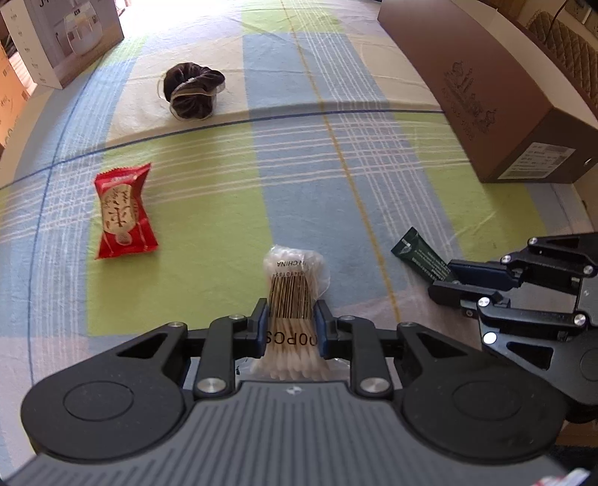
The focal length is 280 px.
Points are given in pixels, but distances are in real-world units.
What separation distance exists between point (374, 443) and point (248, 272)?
14.3cm

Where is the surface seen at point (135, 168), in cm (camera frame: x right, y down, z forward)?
(-11.6, -5.1, 17.7)

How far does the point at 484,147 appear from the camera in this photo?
210 millimetres

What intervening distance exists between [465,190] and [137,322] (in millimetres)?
287

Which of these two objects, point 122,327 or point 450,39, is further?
point 450,39

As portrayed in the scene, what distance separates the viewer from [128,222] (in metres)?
0.16

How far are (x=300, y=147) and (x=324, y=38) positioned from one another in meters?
0.21

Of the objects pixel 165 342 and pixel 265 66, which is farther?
pixel 265 66

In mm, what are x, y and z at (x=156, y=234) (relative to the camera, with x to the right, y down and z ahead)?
(-98, -2, 182)

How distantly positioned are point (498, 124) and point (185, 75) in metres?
0.28

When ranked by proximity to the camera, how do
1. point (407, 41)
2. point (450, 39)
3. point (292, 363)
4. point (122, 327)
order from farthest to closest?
point (407, 41)
point (450, 39)
point (122, 327)
point (292, 363)

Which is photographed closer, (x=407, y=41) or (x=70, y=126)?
(x=70, y=126)

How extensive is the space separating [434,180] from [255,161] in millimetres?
155

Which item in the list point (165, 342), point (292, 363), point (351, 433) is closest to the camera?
point (351, 433)

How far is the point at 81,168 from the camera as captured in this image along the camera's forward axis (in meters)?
0.20

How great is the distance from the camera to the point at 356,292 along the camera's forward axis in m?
0.18

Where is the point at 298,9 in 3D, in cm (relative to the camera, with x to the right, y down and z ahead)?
(0.7, -37.0, 33.9)

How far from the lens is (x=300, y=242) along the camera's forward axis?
18.8 cm

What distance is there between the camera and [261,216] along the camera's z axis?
0.638 ft

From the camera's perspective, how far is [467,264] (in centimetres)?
16.8

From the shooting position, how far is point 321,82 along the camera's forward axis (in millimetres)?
258

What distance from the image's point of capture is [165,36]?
0.29m

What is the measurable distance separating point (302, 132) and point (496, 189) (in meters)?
0.20
